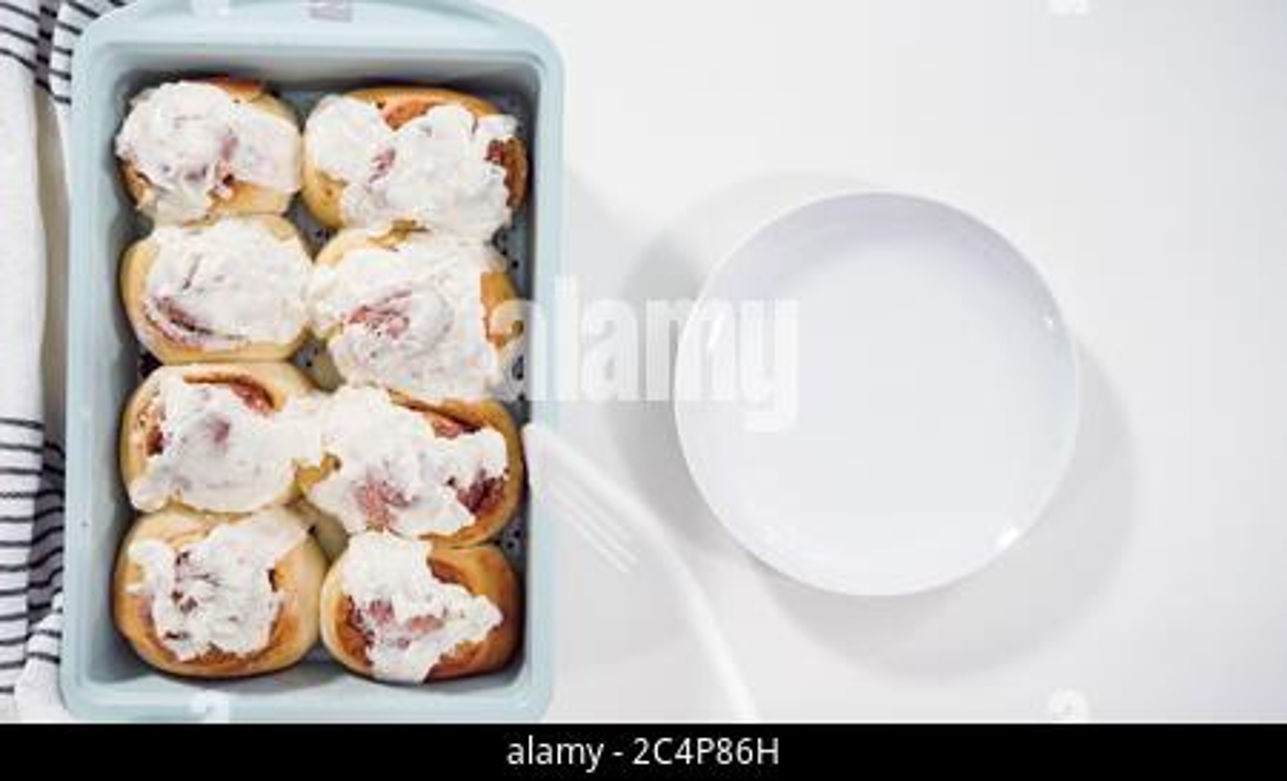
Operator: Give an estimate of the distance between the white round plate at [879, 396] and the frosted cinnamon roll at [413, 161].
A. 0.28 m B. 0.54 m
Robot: A
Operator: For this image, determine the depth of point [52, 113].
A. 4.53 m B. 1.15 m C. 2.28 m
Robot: B
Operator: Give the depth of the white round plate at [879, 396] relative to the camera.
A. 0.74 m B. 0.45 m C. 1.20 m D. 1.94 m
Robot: C
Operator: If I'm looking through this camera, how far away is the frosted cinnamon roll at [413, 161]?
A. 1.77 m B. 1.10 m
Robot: B
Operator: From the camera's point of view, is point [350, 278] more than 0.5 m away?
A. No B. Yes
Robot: B
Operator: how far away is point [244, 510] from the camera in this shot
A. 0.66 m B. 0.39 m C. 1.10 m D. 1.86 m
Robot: C
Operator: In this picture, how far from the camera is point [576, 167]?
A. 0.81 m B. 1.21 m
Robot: B
